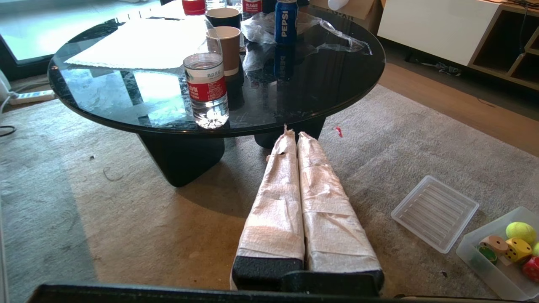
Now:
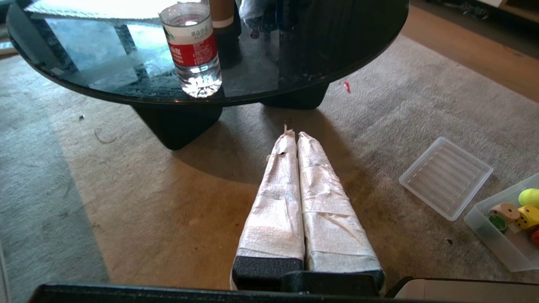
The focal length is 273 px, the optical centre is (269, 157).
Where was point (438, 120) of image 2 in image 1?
[424, 160]
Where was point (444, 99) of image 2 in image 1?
[428, 142]
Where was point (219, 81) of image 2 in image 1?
[226, 116]
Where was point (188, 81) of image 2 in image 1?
[201, 115]
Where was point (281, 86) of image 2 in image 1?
[278, 120]
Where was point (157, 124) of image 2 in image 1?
[165, 161]
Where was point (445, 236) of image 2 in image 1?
[440, 269]
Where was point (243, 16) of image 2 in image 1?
[246, 68]
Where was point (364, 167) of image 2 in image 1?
[358, 203]
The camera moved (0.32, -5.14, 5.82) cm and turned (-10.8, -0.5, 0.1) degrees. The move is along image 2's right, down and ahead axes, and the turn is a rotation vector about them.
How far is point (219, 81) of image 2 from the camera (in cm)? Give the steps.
Match in image 1: (226, 116)
Lens distortion: small
Corrected for the turn = (226, 116) rotated by (10.8, 0.5, -0.1) degrees = (226, 61)
Parallax in y = 61 − 81 = -20 px
Pixels from centre = 61 − 157 = -96 px
Depth = (focal length × move down − pixels from centre × move ahead) / parallax = (273 × (-5.14) − (-96) × 5.82) / (-20) = (-1403.22 − (-558.72)) / (-20) = -844.5 / (-20) = 42.2 cm
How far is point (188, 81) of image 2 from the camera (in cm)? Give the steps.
Match in image 1: (201, 115)
Lens distortion: small
Corrected for the turn = (201, 115) rotated by (10.8, 0.5, -0.1) degrees = (200, 60)
Parallax in y = 60 − 81 = -21 px
Pixels from centre = 60 − 157 = -97 px
Depth = (focal length × move down − pixels from centre × move ahead) / parallax = (273 × (-5.14) − (-97) × 5.82) / (-21) = (-1403.22 − (-564.54)) / (-21) = -838.68 / (-21) = 39.9 cm
